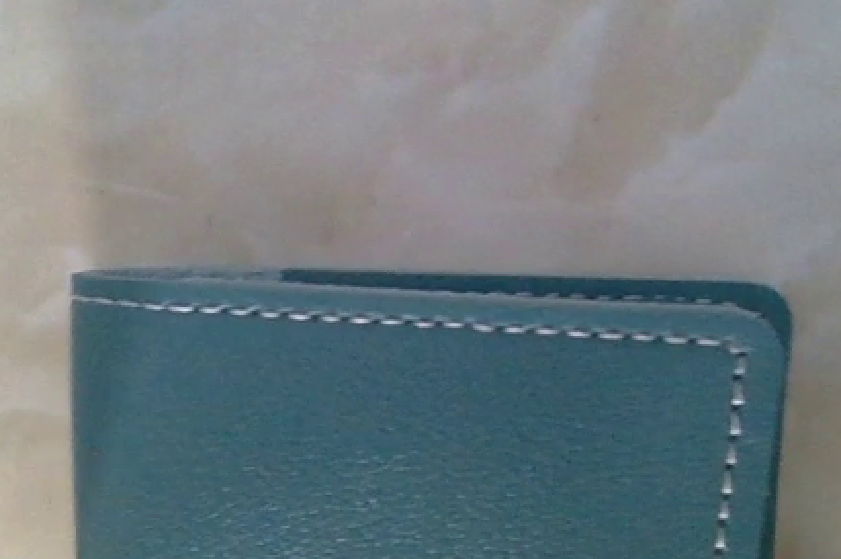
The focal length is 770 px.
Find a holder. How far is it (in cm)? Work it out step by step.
Location: (407, 505)
Opposite edges: (77, 522), (773, 522)
Apparent size = 773 - 77 = 696 px
Physical size ~ 7.2 cm
Depth = focal length * physical size / apparent size = 770 * 7.2 / 696 = 8.0 cm
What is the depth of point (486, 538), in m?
0.075
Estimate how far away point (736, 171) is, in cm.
8.6
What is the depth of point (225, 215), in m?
0.093
